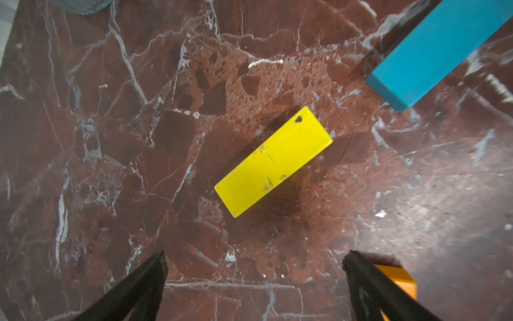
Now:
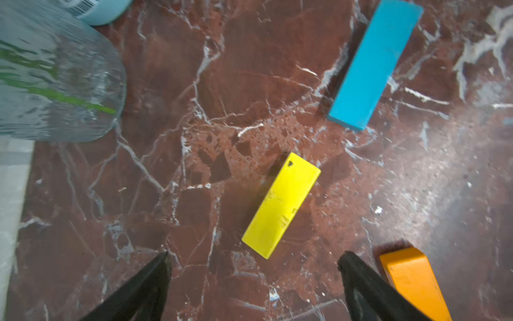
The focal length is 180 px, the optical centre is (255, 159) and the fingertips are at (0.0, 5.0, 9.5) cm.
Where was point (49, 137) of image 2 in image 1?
out of view
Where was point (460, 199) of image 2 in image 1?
[486, 239]
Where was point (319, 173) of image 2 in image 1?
[329, 144]
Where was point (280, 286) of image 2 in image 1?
[240, 251]
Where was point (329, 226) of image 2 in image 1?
[316, 211]
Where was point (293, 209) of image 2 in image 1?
[282, 175]
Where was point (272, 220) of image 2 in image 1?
[254, 179]
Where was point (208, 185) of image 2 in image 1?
[196, 115]
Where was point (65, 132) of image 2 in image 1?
out of view
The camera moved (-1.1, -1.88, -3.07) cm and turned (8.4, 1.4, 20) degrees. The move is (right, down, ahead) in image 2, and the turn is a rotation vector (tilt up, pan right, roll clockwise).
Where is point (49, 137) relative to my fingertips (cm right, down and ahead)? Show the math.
Match in image 1: out of view, so can't triangulate
Depth: about 18.1 cm
Right of the camera = (x - centre x) * depth / focal length = (49 - 255) * 18.1 / 180 = -20.7 cm
Down from the camera = (y - centre y) * depth / focal length = (137 - 159) * 18.1 / 180 = -2.2 cm
Offset = (right, down, depth) - fingertips = (-20.7, -2.2, 18.1) - (0.0, 5.0, 9.5) = (-20.7, -7.2, 8.6) cm
Would closing now pinch that exact spot? no
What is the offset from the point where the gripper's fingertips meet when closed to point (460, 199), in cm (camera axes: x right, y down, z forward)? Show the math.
Match in image 1: (486, 239)
Lens distortion: small
Corrected for the turn = (486, 239) rotated by (-8.4, -1.4, -20) degrees = (502, 182)
Parallax in x = 502 - 460 = 42 px
Pixels from centre = 502 - 255 = 247 px
Depth = (focal length * move right - pixels from centre * move ahead) / parallax = (180 * (-1.1) - 247 * (-3.07)) / 42 = (-198 - (-758.29)) / 42 = 560.29 / 42 = 13.3 cm
Right of the camera: about 15.3 cm
Down from the camera: about 2.8 cm
Offset = (right, down, depth) - fingertips = (15.3, 2.8, 13.3) - (0.0, 5.0, 9.5) = (15.3, -2.2, 3.8) cm
Would closing now pinch that exact spot? no
